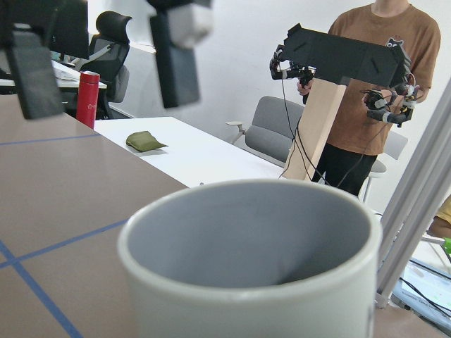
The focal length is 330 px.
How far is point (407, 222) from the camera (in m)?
0.491
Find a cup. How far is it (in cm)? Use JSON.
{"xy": [258, 258], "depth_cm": 13.8}
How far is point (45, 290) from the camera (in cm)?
42.1
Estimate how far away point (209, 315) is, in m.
0.074
